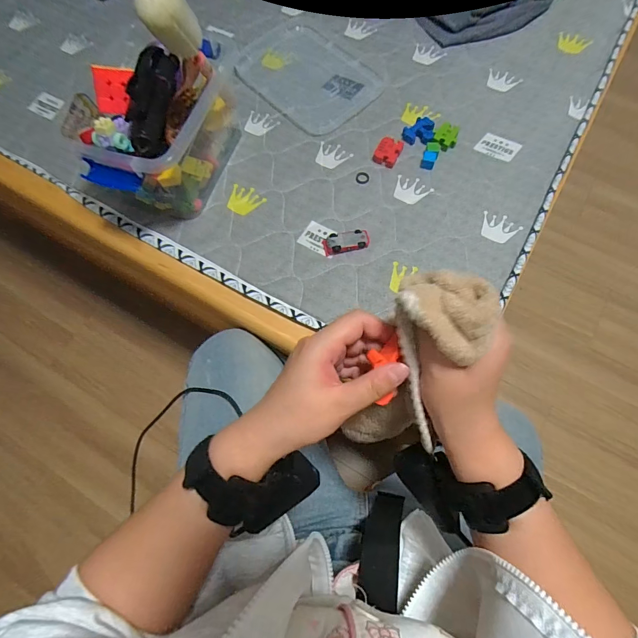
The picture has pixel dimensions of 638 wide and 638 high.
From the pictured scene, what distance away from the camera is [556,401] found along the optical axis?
949 millimetres

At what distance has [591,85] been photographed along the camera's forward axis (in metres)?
0.68

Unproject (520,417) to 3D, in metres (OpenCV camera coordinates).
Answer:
(0.309, 0.151, 0.566)

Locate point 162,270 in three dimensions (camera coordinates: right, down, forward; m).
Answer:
(-0.260, -0.081, 0.615)

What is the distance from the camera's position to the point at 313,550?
0.28 meters

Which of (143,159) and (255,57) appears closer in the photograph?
(143,159)

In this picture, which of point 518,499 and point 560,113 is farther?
point 560,113

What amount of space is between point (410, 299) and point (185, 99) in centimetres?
52.5

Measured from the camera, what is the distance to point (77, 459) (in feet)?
3.08

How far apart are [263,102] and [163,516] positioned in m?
0.71

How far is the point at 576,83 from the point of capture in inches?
27.02

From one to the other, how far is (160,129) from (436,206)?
0.44 m

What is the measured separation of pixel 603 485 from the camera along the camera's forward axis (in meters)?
0.90

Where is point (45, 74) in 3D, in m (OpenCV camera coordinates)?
(-0.541, -0.484, 0.732)

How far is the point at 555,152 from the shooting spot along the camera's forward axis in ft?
2.09

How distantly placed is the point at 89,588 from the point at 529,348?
104.9cm

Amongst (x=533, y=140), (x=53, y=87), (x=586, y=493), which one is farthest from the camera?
(x=586, y=493)

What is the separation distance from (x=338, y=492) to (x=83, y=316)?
99.3 centimetres

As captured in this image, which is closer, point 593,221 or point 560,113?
point 560,113

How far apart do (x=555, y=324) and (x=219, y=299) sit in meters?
0.91

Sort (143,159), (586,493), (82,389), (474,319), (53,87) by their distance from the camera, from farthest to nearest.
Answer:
(82,389) → (586,493) → (53,87) → (143,159) → (474,319)

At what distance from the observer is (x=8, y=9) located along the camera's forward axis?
803 mm

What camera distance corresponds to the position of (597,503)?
34.95 inches
